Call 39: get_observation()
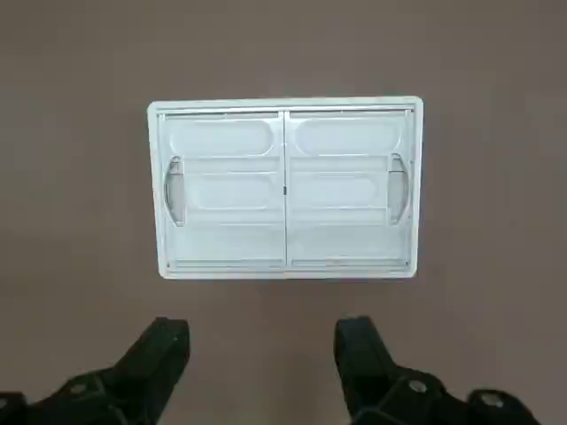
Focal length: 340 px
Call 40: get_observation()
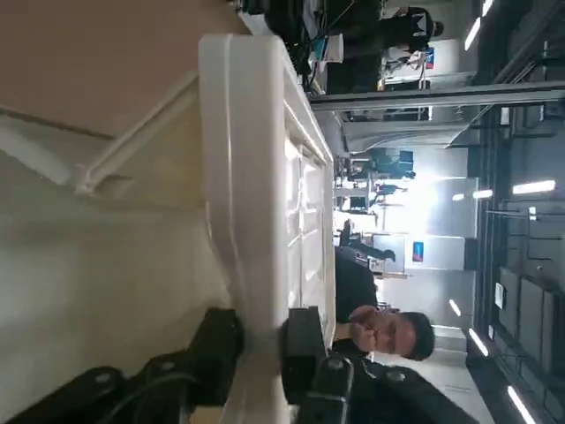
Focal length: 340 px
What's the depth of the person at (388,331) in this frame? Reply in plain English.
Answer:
The person at (388,331) sits 135.3 cm from the camera.
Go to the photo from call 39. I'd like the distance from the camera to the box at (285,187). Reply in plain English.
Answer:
From the lens, the box at (285,187) is about 54.4 cm away.
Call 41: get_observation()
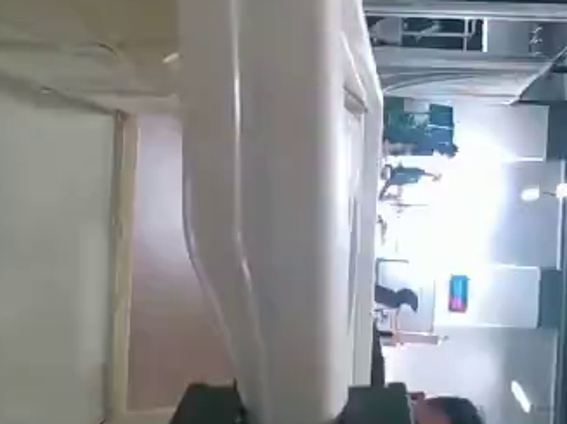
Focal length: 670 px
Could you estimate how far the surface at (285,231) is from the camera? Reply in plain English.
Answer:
Relative to the camera, the surface at (285,231) sits at a depth of 11.7 cm.
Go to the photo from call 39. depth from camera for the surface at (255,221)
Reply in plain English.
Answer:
The estimated depth of the surface at (255,221) from the camera is 55.3 cm.
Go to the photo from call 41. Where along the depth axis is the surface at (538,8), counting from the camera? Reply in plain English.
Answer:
From the lens, the surface at (538,8) is about 96.8 cm away.
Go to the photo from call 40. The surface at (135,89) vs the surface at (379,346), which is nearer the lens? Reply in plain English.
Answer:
The nearer to the camera, of the surface at (135,89) and the surface at (379,346), is the surface at (135,89).
